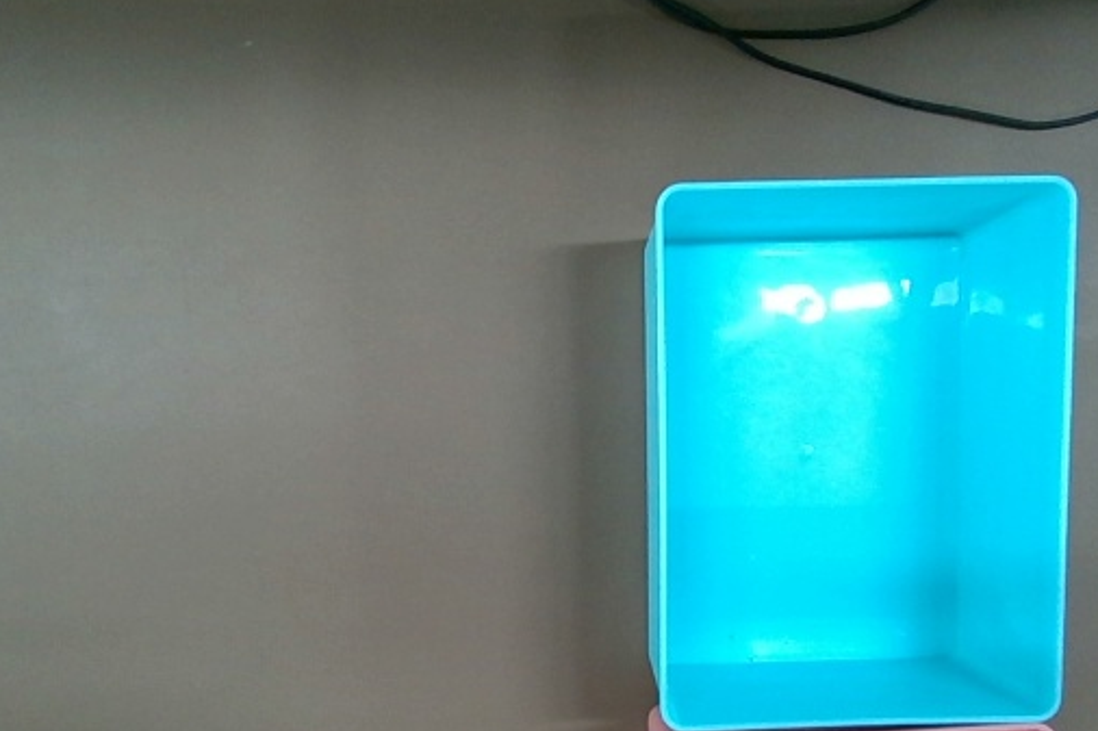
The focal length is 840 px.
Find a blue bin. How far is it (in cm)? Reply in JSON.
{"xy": [860, 337], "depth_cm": 58.1}
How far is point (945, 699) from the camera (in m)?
0.526
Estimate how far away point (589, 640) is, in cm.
60.0
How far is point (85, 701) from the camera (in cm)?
60.5
